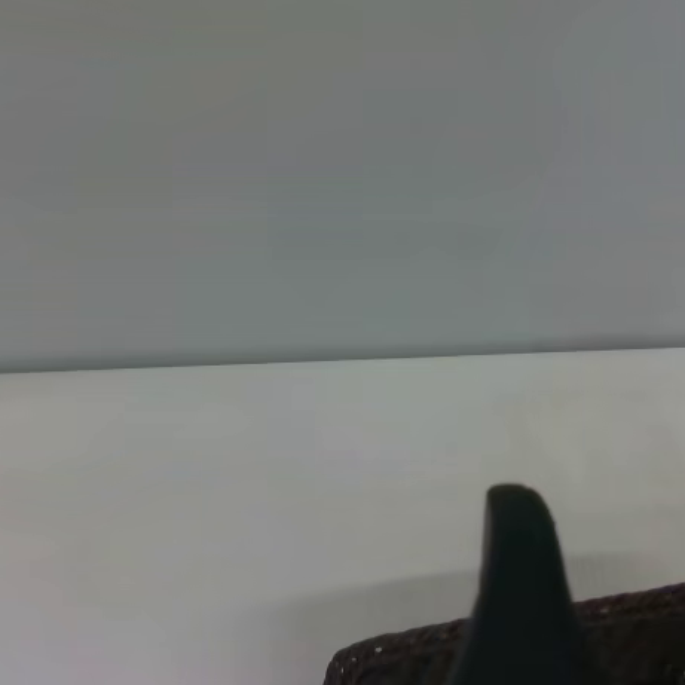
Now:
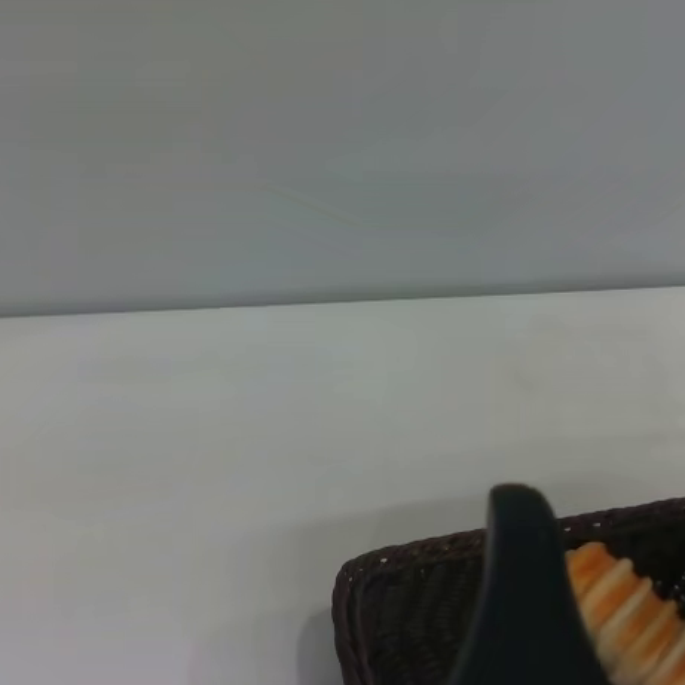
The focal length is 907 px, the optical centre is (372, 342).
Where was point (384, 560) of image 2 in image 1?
[378, 650]
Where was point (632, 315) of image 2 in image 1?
[637, 378]
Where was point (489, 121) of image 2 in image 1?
[493, 182]
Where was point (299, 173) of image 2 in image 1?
[297, 232]
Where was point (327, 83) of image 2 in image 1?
[327, 144]
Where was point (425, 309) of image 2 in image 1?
[424, 369]
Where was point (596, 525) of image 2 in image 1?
[604, 611]
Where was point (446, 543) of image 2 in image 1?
[445, 630]
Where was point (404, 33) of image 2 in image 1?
[407, 95]
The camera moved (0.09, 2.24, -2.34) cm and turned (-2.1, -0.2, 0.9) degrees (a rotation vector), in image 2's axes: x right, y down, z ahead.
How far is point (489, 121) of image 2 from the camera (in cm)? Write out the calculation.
Same point in image 1: (493, 182)
Lens distortion: small
Without the rotation = (493, 182) rotated by (2.1, 0.2, -0.9) degrees = (494, 145)
Parallax in y = 145 - 121 = 24 px
Pixels from centre = 145 - 342 = -197 px
Depth = (focal length · move down - pixels from centre · move ahead) / parallax = (907 · 2.24 - (-197) · (-2.34)) / 24 = (2031.68 - 460.98) / 24 = 1570.7 / 24 = 65.4 cm
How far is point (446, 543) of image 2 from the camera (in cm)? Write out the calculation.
Same point in image 1: (445, 630)
Lens distortion: small
Without the rotation = (445, 630) rotated by (2.1, 0.2, -0.9) degrees = (452, 593)
Parallax in y = 593 - 543 = 50 px
Pixels from centre = 593 - 342 = 251 px
Depth = (focal length · move down - pixels from centre · move ahead) / parallax = (907 · 2.24 - 251 · (-2.34)) / 50 = (2031.68 - (-587.34)) / 50 = 2619.02 / 50 = 52.4 cm
